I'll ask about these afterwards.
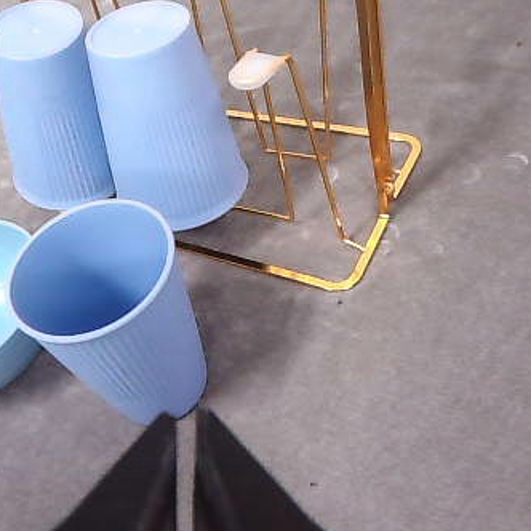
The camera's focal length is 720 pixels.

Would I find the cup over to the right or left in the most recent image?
left
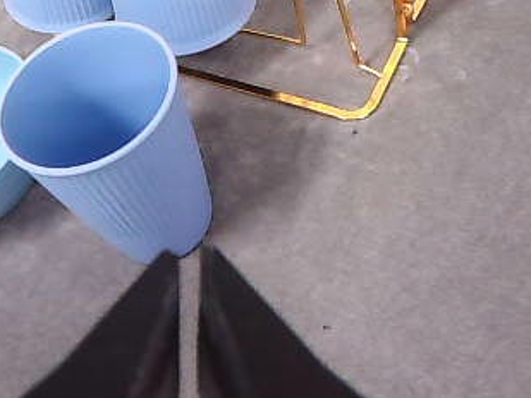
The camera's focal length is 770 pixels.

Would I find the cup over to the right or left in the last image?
left
